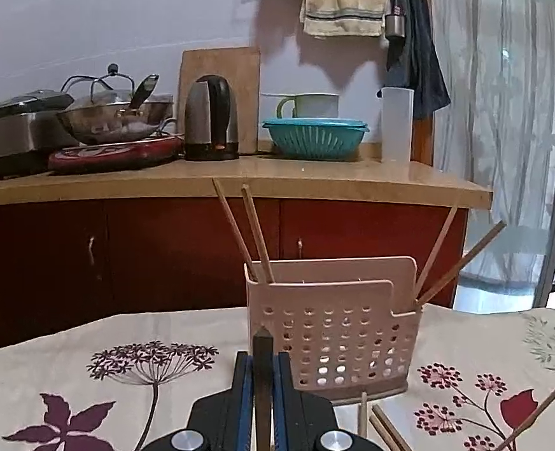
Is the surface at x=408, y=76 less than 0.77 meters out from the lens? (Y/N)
N
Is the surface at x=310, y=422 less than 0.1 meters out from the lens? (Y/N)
Y
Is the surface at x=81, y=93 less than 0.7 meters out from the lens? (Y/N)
N
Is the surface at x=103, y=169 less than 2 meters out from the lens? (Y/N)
Y
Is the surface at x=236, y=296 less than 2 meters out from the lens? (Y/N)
Y
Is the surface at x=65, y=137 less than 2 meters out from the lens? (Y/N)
Y
